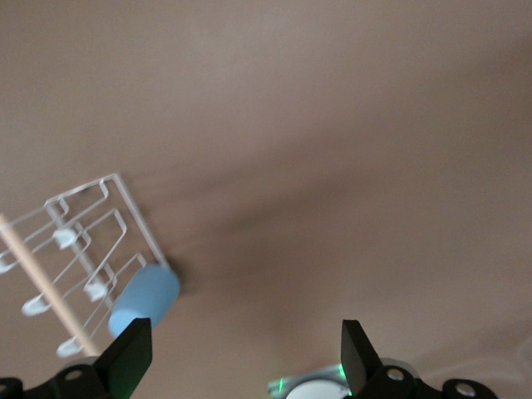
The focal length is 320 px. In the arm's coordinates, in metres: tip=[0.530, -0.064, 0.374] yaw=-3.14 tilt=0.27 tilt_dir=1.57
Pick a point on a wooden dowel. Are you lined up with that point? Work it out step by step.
Wooden dowel: at (42, 282)
Where the gripper would land: (261, 160)
Offset right in the picture: about -0.269 m
Offset up in the picture: about -0.108 m
Picture right, in the arm's axes = (cos(yaw), sin(yaw)) = (cos(-3.14), sin(-3.14)) = (-1.000, -0.002)
Picture up, in the arm's axes = (-sin(yaw), cos(yaw)) = (0.002, -1.000)
Move = offset right * picture right + offset up * picture up = -0.269 * (-1.000, -0.002) + (-0.108) * (0.002, -1.000) = (0.269, 0.109) m
Goal = tip + move = (0.530, -0.064) + (0.269, 0.109) = (0.799, 0.045) m
Distance to move = sqrt(0.269^2 + 0.109^2) = 0.290 m
Lined up (within 0.02 m)? 0.290 >= 0.02, so no
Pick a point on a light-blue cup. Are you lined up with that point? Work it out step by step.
Light-blue cup: at (145, 298)
Where the gripper would land: (261, 160)
Offset right in the picture: about -0.175 m
Offset up in the picture: about -0.179 m
Picture right, in the arm's axes = (cos(yaw), sin(yaw)) = (cos(-3.14), sin(-3.14)) = (-1.000, -0.002)
Picture up, in the arm's axes = (-sin(yaw), cos(yaw)) = (0.002, -1.000)
Move = offset right * picture right + offset up * picture up = -0.175 * (-1.000, -0.002) + (-0.179) * (0.002, -1.000) = (0.175, 0.179) m
Goal = tip + move = (0.530, -0.064) + (0.175, 0.179) = (0.705, 0.115) m
Distance to move = sqrt(0.175^2 + 0.179^2) = 0.250 m
Lined up (within 0.02 m)? 0.250 >= 0.02, so no
